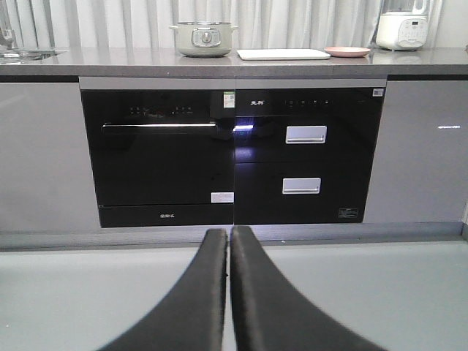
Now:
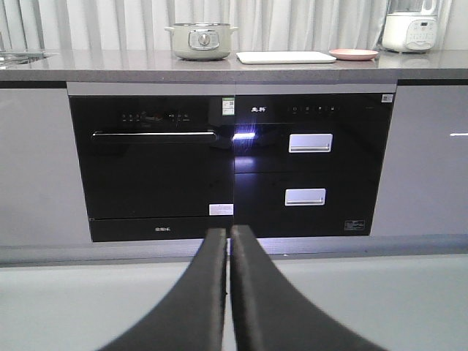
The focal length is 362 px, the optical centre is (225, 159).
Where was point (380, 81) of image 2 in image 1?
[371, 76]
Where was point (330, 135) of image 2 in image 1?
[325, 127]
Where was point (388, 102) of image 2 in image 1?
[379, 96]
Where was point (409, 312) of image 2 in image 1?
[398, 292]
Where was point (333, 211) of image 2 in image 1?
[327, 199]
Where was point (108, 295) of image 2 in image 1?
[116, 276]
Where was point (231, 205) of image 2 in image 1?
[231, 193]
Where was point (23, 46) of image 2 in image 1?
[35, 44]
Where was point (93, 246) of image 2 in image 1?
[102, 231]
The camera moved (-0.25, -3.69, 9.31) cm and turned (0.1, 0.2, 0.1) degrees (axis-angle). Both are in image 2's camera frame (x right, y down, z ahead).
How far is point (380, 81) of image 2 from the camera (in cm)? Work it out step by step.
In image 1: (371, 76)
Lens distortion: small
Corrected for the turn = (371, 76) rotated by (-0.1, -0.2, -0.1) degrees = (369, 77)
Parallax in x = 369 - 380 = -11 px
Pixels from centre = 369 - 225 = 144 px
Depth = (focal length · move right - pixels from centre · move ahead) / parallax = (362 · (-0.25) - 144 · 9.31) / (-11) = (-90.5 - 1340.64) / (-11) = -1431.14 / (-11) = 130.1 cm
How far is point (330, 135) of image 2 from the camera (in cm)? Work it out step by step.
In image 1: (325, 127)
Lens distortion: small
Corrected for the turn = (325, 127) rotated by (-0.1, -0.2, -0.1) degrees = (324, 127)
Parallax in y = 127 - 135 = -8 px, too small to triangulate
Estimated depth ≈ 139.3 cm
